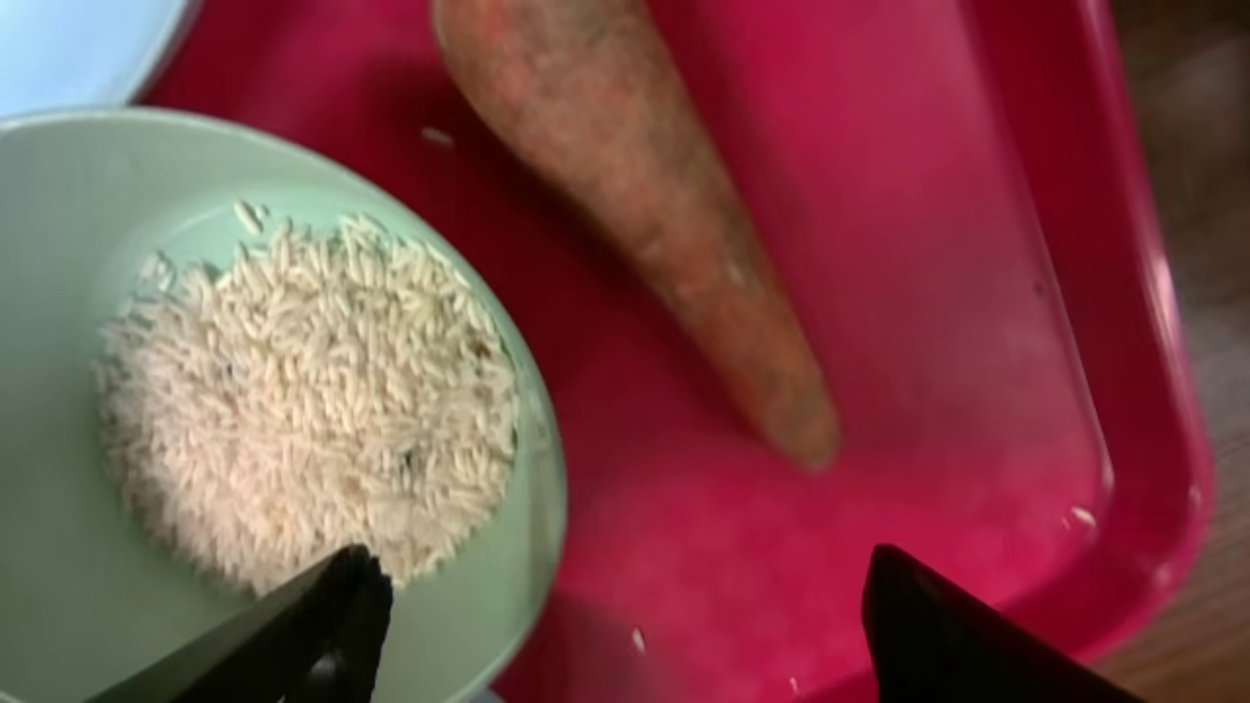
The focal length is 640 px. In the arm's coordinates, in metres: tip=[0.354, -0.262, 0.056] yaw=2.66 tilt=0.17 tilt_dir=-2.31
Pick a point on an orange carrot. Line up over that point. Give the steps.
Orange carrot: at (645, 217)
Spot straight below the gripper: (610, 420)
Gap right in the picture ≈ 0.005 m
Gap up in the picture ≈ 0.050 m
Picture right, in the arm's axes = (cos(yaw), sin(yaw)) = (cos(2.66), sin(2.66)) = (-0.886, 0.463)
Picture up, in the arm's axes = (-sin(yaw), cos(yaw)) = (-0.463, -0.886)
Move = gap right × picture right + gap up × picture up = 0.005 × (-0.886, 0.463) + 0.050 × (-0.463, -0.886) = (-0.028, -0.042) m
Target = tip + move = (0.354, -0.262) + (-0.028, -0.042) = (0.326, -0.304) m
Length of the move = √((-0.028)² + (-0.042)²) = 0.050 m
Lined up already (within 0.02 m)? 0.050 ≥ 0.02, so no
